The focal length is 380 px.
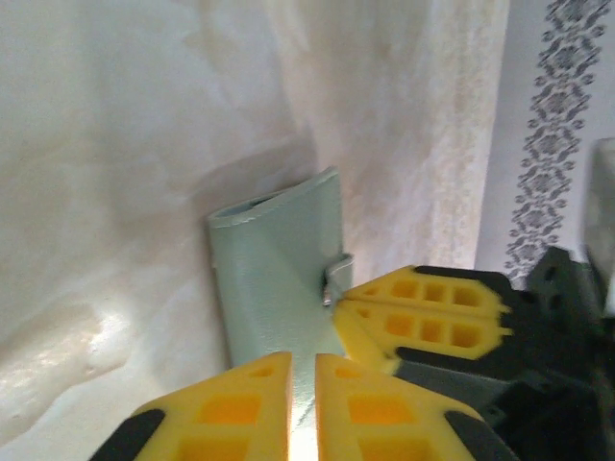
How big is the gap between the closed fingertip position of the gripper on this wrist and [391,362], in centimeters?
4.9

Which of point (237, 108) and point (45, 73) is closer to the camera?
point (45, 73)

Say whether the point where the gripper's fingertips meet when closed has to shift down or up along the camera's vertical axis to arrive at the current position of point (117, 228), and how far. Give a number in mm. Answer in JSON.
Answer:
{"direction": "up", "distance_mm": 36}

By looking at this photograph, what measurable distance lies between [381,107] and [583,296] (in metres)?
0.142

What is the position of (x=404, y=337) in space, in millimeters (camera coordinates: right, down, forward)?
(37, 38, 137)

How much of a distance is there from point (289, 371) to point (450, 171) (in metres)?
0.350

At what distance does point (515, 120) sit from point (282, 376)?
0.638m

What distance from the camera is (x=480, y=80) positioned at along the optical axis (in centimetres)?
42.3

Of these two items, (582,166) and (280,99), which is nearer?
(280,99)

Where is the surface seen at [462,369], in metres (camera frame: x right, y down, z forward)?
(0.052, 0.044, 0.122)

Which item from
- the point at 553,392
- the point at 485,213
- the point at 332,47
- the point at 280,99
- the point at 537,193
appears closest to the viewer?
the point at 553,392

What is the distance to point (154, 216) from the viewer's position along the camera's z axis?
0.112 meters

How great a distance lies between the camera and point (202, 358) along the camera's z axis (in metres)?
0.139

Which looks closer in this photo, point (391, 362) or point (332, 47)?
point (391, 362)

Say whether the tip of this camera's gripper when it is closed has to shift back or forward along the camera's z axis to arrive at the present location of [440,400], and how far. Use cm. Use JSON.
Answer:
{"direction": "back", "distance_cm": 2.6}

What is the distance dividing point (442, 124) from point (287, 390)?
1.024ft

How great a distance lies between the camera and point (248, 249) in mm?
126

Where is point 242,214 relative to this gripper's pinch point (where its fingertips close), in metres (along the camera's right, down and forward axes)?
(-0.020, -0.040, 0.030)

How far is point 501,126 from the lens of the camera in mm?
593

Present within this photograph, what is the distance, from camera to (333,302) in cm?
16.6

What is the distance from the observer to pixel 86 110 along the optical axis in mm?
91

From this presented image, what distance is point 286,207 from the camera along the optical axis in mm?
137

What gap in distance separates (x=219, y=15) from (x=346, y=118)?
91mm

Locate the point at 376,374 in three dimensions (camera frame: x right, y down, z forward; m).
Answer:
(0.016, 0.029, 0.078)

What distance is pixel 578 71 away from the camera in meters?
0.519

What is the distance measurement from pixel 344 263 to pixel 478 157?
0.387 metres

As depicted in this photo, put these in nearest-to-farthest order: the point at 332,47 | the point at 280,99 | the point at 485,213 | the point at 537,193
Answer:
1. the point at 280,99
2. the point at 332,47
3. the point at 537,193
4. the point at 485,213
